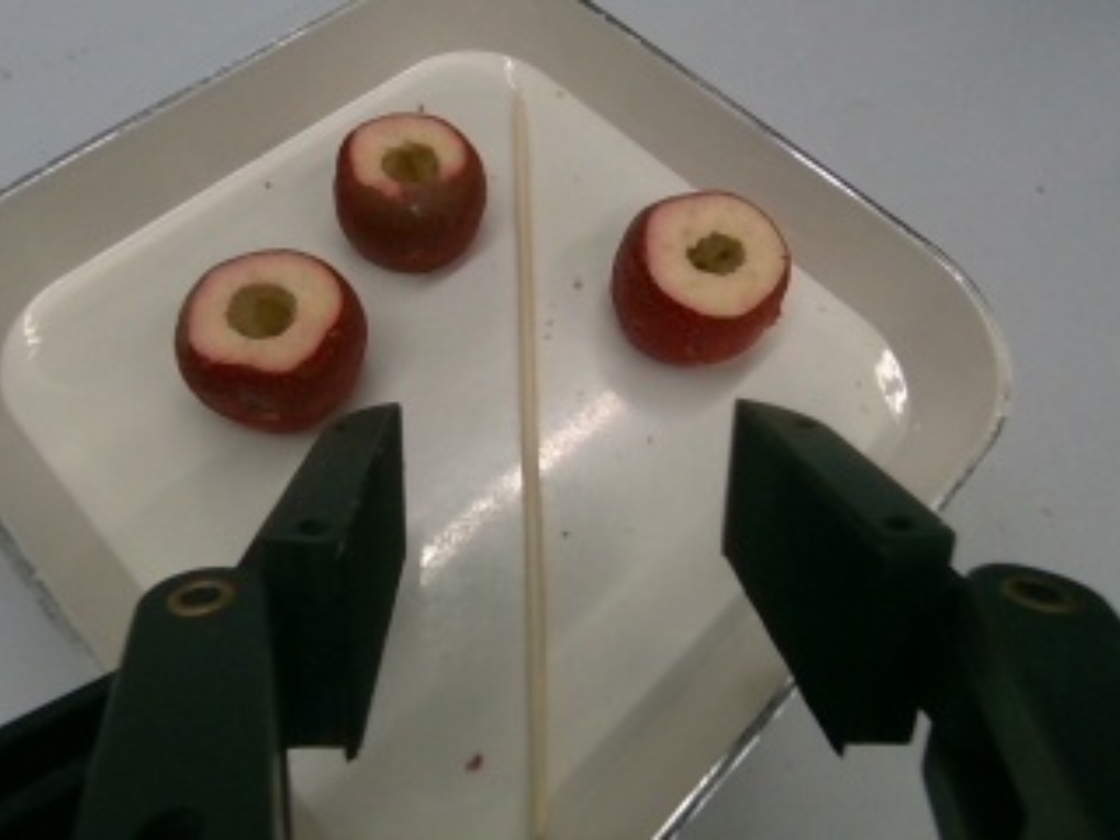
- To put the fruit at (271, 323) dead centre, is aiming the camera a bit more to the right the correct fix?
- no
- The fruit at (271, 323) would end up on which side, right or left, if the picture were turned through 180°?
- right
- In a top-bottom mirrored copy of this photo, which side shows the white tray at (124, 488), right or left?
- left
